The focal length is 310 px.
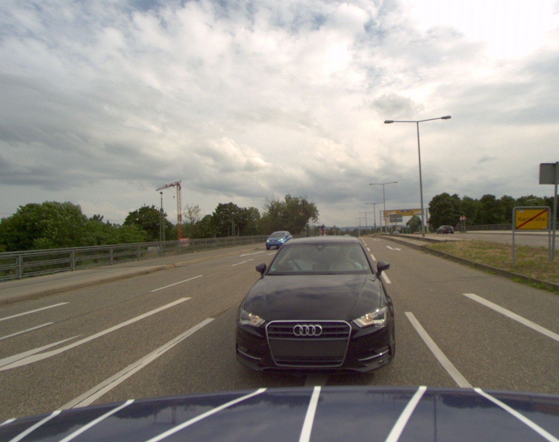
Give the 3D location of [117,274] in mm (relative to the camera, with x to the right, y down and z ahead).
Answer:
(-6632, 2287, 14050)

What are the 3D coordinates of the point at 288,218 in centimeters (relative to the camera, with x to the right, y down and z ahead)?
(275, -58, 7222)

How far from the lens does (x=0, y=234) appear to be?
7437 cm

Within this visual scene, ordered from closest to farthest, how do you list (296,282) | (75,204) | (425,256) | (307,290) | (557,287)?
(307,290) < (296,282) < (557,287) < (425,256) < (75,204)

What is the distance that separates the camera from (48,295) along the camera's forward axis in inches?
398

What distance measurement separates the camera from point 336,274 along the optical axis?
4974mm

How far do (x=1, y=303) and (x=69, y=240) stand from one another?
7230 cm

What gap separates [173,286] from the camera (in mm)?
10837

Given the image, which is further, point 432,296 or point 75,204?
point 75,204

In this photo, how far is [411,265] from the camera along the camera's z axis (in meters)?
11.9

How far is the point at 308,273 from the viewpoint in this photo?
5085 mm

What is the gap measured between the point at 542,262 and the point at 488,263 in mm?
1516

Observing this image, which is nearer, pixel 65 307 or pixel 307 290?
pixel 307 290

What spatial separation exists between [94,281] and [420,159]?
2411 cm

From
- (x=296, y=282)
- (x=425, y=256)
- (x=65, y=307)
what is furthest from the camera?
(x=425, y=256)

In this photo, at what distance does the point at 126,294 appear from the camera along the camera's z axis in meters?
9.91

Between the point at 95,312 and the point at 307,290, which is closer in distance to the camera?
the point at 307,290

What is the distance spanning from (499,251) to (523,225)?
479cm

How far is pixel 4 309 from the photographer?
897 cm

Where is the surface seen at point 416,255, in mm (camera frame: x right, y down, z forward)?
(7321, 1841, 15553)

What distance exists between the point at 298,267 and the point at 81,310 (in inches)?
224

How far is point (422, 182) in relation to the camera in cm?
2538

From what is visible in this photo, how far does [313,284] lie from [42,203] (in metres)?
85.4
